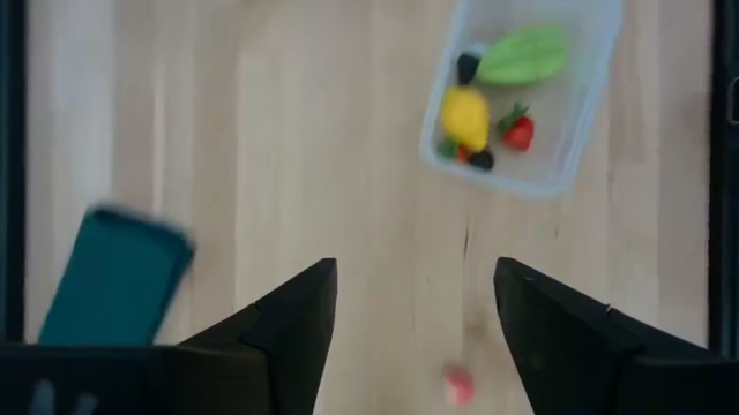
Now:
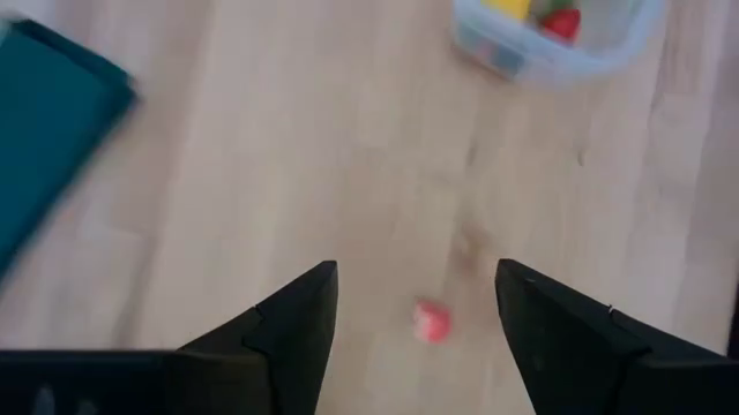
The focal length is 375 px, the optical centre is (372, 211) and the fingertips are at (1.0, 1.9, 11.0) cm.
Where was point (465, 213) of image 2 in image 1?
[470, 291]
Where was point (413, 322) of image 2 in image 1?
[443, 388]
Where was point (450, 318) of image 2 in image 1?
[473, 381]
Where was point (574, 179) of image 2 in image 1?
[554, 250]
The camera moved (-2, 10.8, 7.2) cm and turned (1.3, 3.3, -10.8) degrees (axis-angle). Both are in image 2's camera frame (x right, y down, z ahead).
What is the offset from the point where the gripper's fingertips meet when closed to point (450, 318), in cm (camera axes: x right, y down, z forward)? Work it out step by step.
Same point in image 1: (473, 381)
Lens distortion: small
Without the rotation = (473, 381) rotated by (-1.3, -3.3, 10.8) degrees = (417, 403)
Shift in y = 403 − 318 = 85 px
Pixels from centre = 403 − 211 = 192 px
Depth = (focal length × move down − pixels from centre × move ahead) / shift = (375 × 10.8 − 192 × 7.2) / 85 = (4050 − 1382.4) / 85 = 2667.6 / 85 = 31.4 cm
Right of the camera = (x − centre x) × depth / focal length = (450 − 372) × 31.4 / 375 = 6.5 cm
Down from the camera = (y − centre y) × depth / focal length = (318 − 211) × 31.4 / 375 = 9.0 cm
From the fingertips = (right, down, depth) − fingertips = (6.5, 9.0, 31.4) − (1.0, 1.9, 11.0) = (5.5, 7.1, 20.4) cm
Would the fingertips close on that exact spot? no
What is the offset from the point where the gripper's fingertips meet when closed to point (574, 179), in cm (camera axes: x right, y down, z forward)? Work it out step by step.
Same point in image 1: (554, 250)
Lens distortion: small
Without the rotation = (554, 250) rotated by (-1.3, -3.3, 10.8) degrees = (518, 288)
Shift in y = 288 − 179 = 109 px
Pixels from centre = 288 − 211 = 77 px
Depth = (focal length × move down − pixels from centre × move ahead) / shift = (375 × 10.8 − 77 × 7.2) / 109 = (4050 − 554.4) / 109 = 3495.6 / 109 = 32.1 cm
Right of the camera = (x − centre x) × depth / focal length = (574 − 372) × 32.1 / 375 = 17.3 cm
Down from the camera = (y − centre y) × depth / focal length = (179 − 211) × 32.1 / 375 = -2.7 cm
From the fingertips = (right, down, depth) − fingertips = (17.3, -2.7, 32.1) − (1.0, 1.9, 11.0) = (16.3, -4.6, 21.1) cm
Would the fingertips close on that exact spot? no
